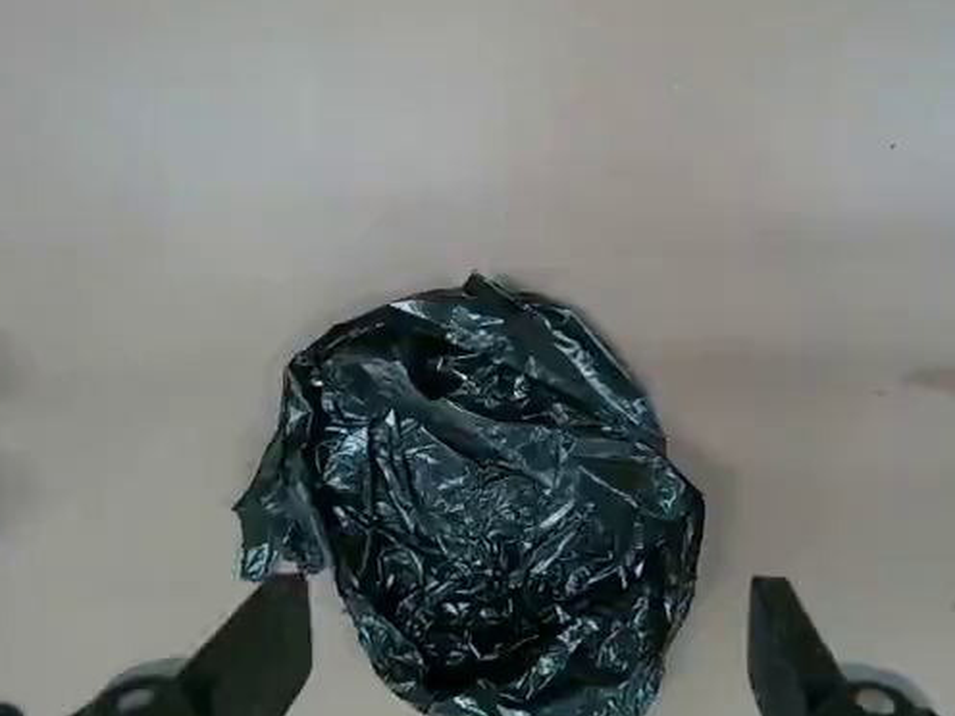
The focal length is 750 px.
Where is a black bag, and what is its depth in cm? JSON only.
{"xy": [478, 586], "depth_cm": 62.7}
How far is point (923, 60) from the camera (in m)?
0.554
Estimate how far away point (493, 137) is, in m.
0.560
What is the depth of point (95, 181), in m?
0.561
